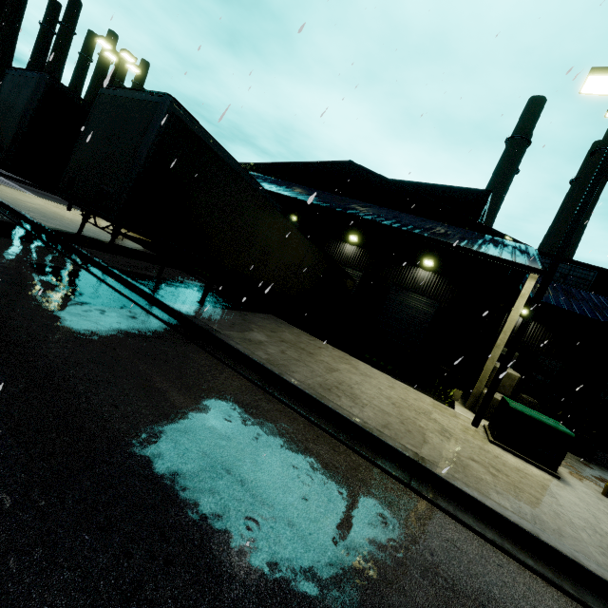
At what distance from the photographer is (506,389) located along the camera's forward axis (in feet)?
37.9

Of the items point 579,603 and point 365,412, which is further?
point 365,412

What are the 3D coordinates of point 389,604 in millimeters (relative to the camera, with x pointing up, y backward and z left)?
(-2614, -2643, -747)

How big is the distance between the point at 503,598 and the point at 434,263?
16733mm

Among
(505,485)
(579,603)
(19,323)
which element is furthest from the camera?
(505,485)

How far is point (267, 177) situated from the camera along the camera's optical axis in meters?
23.3

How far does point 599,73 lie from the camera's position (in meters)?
7.75

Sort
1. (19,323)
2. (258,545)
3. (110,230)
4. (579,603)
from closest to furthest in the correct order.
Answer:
(258,545)
(579,603)
(19,323)
(110,230)

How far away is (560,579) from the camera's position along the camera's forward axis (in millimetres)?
3811

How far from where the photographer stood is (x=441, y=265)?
58.5ft

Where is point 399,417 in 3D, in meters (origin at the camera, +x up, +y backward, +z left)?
(-2.48, -6.65, -2.09)

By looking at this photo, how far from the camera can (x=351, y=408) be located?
6.00m

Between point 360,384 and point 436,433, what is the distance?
2066 mm

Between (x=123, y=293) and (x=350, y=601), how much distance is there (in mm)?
7917

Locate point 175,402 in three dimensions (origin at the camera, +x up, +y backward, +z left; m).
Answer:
(-1.38, -4.26, 1.80)

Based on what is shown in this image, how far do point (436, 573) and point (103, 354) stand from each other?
5.16m

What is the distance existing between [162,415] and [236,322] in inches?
201

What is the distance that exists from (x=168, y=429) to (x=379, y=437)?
11.1ft

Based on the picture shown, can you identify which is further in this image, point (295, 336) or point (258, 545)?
point (295, 336)

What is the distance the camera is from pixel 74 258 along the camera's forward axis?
9.23 meters

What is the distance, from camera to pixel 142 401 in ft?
13.1

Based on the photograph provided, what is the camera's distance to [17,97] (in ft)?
27.9
